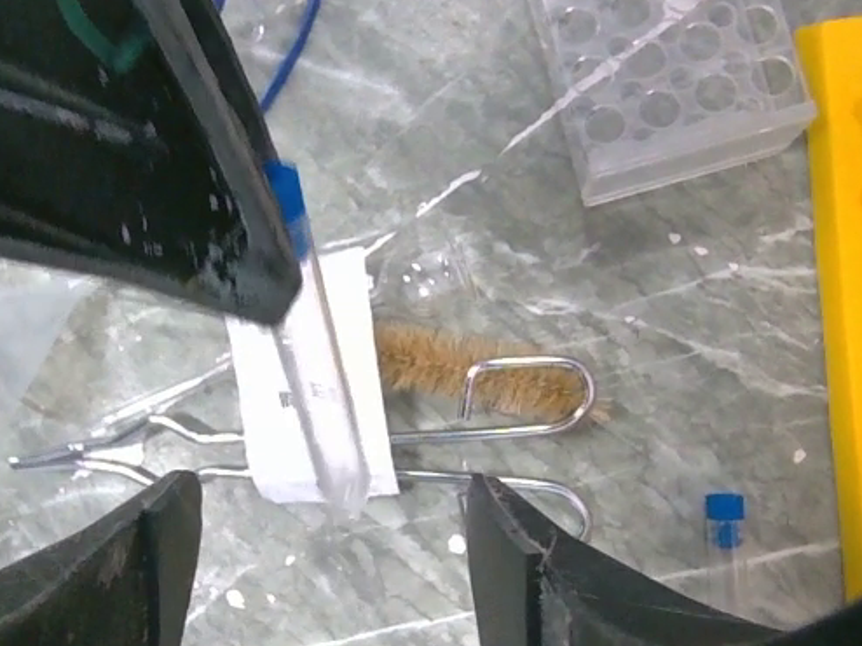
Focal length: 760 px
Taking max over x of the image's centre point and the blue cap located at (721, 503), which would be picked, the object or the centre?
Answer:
the object
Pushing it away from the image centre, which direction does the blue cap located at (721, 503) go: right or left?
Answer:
right
